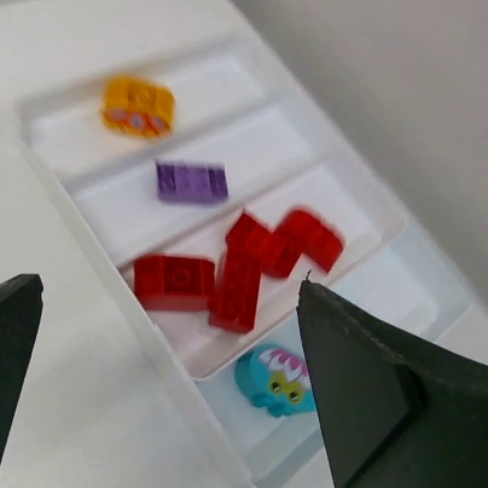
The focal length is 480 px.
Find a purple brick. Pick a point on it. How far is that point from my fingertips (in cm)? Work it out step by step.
Where the fingertips would meet: at (166, 290), depth ≈ 14.9 cm
Purple brick: at (184, 184), depth ≈ 40.9 cm
Ahead = object depth - fingertip depth = 40.9 - 14.9 = 26.0 cm
Right of the fingertips ≈ 0.5 cm
Down from the fingertips ≈ -6.2 cm
Straight-line distance = √(ahead² + right² + down²) = √(26.0² + 0.5² + (-6.2)²) = 26.7 cm
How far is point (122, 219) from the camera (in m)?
0.399
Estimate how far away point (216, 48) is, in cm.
51.9
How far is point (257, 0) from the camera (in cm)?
60.1
